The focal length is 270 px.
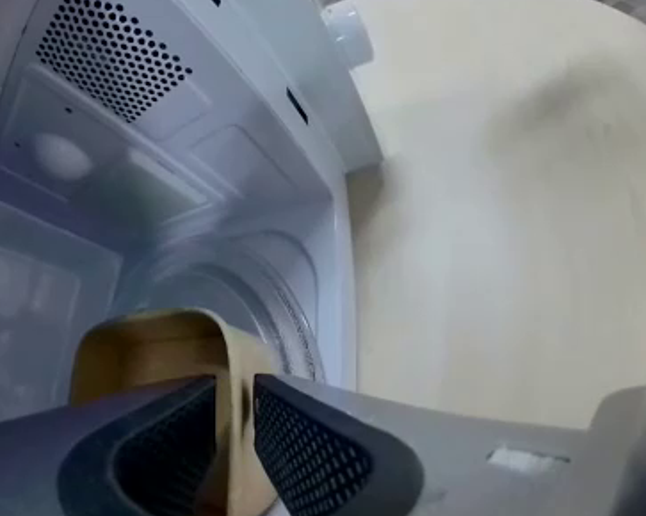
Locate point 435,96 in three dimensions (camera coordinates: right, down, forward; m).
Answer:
(0.113, -0.147, 0.236)

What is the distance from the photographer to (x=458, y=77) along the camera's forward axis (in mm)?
230

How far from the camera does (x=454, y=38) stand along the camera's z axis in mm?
244

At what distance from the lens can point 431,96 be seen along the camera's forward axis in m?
0.237

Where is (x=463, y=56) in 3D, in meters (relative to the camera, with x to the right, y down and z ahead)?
(0.155, -0.196, 0.234)

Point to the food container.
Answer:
[139, 356]

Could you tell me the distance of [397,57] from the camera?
0.880 ft

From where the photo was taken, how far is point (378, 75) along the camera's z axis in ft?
0.890

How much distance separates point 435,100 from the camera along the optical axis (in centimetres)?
23.5

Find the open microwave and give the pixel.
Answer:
[120, 64]

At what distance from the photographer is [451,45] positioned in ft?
0.799

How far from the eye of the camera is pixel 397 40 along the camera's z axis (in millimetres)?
277

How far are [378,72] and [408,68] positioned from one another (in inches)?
1.34
